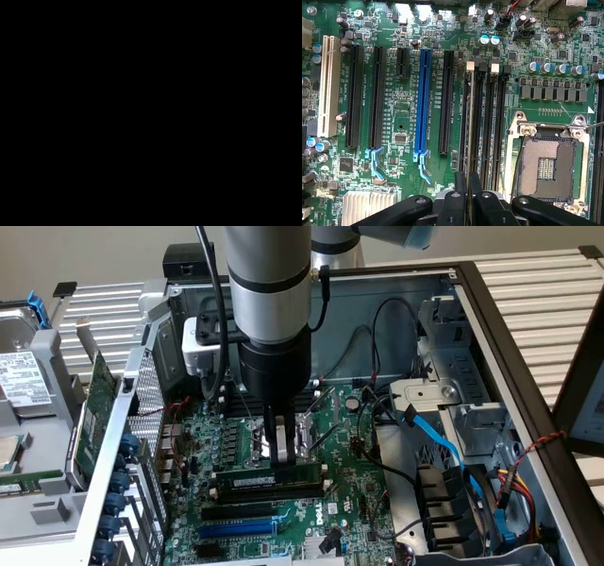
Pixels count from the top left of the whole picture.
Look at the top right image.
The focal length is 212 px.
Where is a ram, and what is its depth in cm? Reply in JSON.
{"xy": [469, 124], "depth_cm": 18.8}
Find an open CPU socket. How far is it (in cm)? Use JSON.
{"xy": [547, 167], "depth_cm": 19.4}
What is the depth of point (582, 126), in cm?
19.2
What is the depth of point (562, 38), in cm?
18.3
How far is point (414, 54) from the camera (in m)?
0.193
